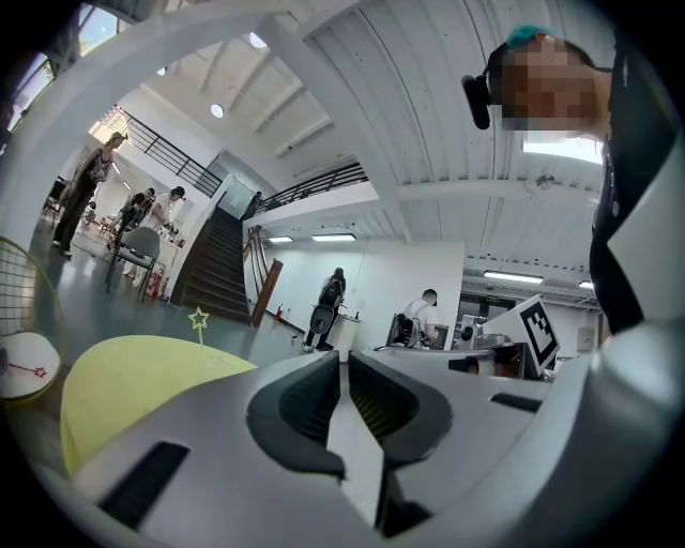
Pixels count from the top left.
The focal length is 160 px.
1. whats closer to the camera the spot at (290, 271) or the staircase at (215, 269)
the staircase at (215, 269)
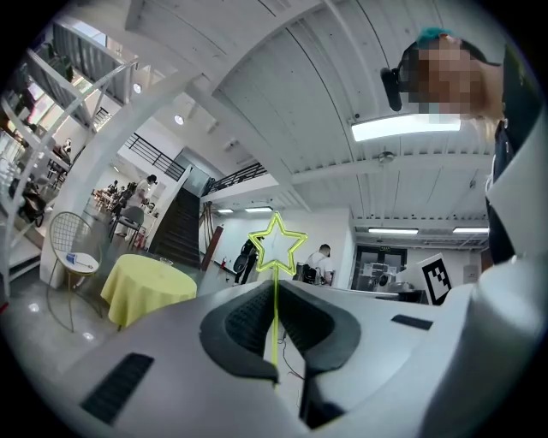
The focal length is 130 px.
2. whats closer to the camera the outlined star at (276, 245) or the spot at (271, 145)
the spot at (271, 145)
